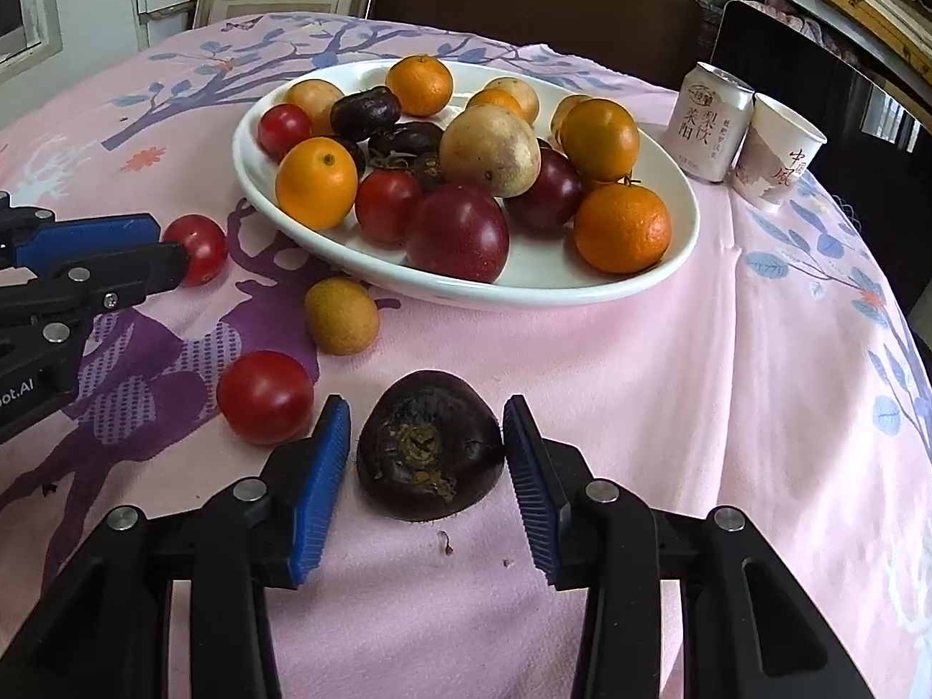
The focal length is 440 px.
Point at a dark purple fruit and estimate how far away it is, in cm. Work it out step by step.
Location: (431, 444)
Edges: (367, 495), (486, 403)
Apparent size = sqrt((486 - 367)^2 + (495 - 403)^2) = 150 px
Physical size: about 4.1 cm
Depth = focal length * physical size / apparent size = 440 * 4.1 / 150 = 12.0 cm
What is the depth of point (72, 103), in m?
0.311
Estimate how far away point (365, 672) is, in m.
0.086
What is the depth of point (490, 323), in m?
0.178
